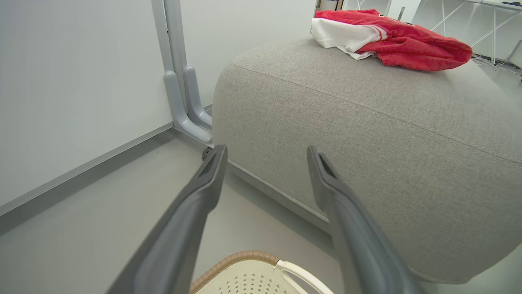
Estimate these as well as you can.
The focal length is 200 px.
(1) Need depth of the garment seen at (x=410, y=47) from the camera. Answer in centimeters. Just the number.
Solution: 31.0
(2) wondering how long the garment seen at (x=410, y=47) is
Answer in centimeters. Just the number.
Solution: 26.3
